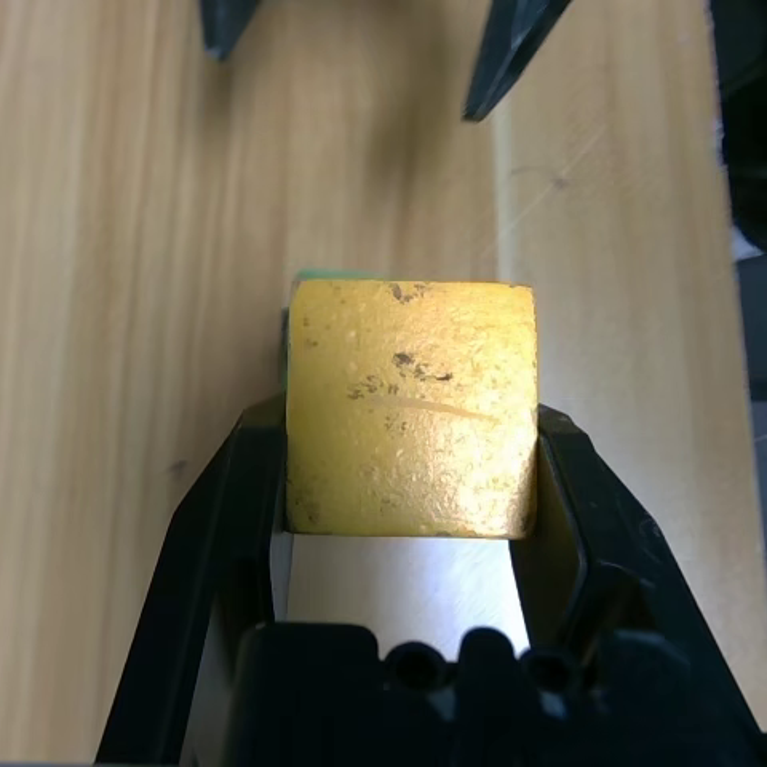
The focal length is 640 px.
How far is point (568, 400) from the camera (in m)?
0.232
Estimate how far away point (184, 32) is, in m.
0.259
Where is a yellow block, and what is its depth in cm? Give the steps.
Pixel: (413, 387)
Opposite edges: (409, 534), (414, 283)
Size in pixels = sqrt((414 - 409)**2 + (534 - 283)**2) = 251 px
Physical size ~ 3.9 cm
Depth = focal length * physical size / size in pixels = 640 * 3.9 / 251 = 9.9 cm
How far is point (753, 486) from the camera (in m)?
0.226
